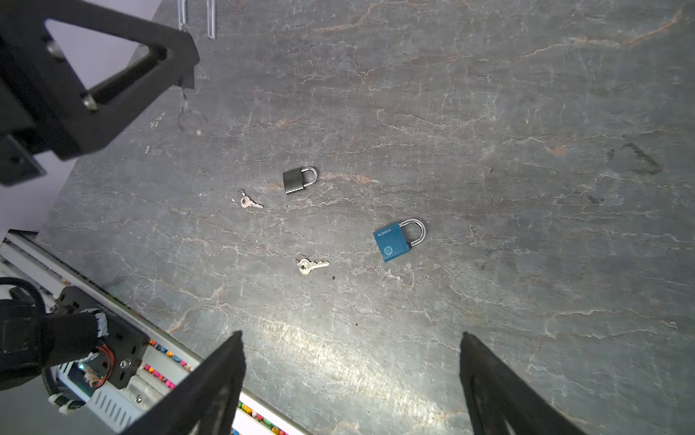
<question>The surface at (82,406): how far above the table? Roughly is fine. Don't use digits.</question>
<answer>zero centimetres</answer>
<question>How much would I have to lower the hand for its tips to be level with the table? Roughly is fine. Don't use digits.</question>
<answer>twenty-two centimetres</answer>
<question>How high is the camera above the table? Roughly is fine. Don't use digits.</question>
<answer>thirty-two centimetres</answer>
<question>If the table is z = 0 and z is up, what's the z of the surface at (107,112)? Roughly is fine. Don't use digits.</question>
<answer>twenty-four centimetres</answer>
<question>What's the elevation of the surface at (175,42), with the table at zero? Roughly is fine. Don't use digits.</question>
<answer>twenty-three centimetres</answer>
